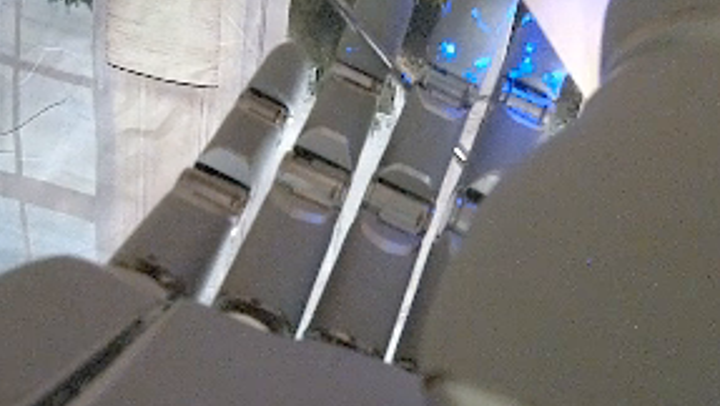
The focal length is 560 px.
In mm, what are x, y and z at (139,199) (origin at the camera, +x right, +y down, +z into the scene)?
(-231, -3, 601)

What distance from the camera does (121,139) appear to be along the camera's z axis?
58.3 cm

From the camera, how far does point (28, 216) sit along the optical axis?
2.103 feet

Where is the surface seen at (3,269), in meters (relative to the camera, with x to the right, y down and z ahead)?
(-0.415, 0.072, 0.674)

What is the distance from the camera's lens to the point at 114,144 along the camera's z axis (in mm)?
587

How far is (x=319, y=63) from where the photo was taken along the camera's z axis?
513mm

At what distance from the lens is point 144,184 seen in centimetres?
59.3

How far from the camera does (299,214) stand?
4.85 inches

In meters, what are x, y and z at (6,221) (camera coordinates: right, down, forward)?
(-0.398, 0.020, 0.651)

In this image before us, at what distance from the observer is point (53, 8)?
22.00 inches

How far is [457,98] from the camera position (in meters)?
0.138

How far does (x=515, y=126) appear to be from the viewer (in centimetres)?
13.6
